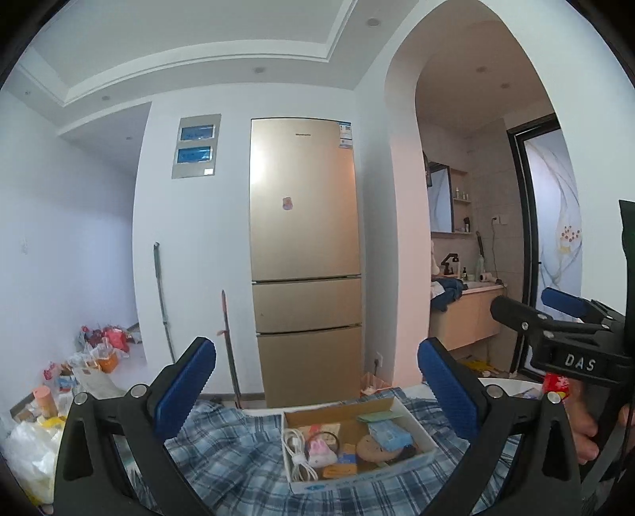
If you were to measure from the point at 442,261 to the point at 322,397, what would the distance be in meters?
1.425

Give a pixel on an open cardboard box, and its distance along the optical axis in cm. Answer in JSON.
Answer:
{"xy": [421, 433], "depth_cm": 33.2}

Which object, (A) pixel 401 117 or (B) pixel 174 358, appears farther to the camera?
(B) pixel 174 358

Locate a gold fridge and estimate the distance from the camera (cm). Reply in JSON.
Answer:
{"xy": [306, 258], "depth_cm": 112.5}

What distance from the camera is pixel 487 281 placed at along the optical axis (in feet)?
5.544

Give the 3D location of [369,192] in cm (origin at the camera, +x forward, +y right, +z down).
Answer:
(161.4, 36.2, -52.3)

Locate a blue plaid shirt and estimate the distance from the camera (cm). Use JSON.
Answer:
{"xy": [222, 449], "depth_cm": 31.8}

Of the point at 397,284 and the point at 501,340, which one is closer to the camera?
the point at 397,284

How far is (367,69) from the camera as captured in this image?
1.357 metres

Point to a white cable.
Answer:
(296, 449)

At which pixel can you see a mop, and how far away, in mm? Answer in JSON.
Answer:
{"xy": [163, 306], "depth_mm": 1439}

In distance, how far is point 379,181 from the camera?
57.53 inches

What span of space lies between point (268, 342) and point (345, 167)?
3.065ft

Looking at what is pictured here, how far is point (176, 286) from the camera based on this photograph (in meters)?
1.468

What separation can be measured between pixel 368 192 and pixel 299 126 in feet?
2.409

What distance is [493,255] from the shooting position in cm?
178.0

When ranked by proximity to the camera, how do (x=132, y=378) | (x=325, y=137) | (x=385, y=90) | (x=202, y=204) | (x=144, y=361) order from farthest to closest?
(x=144, y=361) → (x=132, y=378) → (x=202, y=204) → (x=385, y=90) → (x=325, y=137)

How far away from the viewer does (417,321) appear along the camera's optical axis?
53.62 inches

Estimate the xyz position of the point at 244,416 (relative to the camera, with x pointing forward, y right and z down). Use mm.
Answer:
(444, -159, 324)

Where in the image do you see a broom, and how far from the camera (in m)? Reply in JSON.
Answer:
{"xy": [229, 349], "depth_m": 1.246}

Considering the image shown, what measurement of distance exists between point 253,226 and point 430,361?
1052 mm

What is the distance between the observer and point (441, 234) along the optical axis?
6.031ft

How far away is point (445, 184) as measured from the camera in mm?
1843
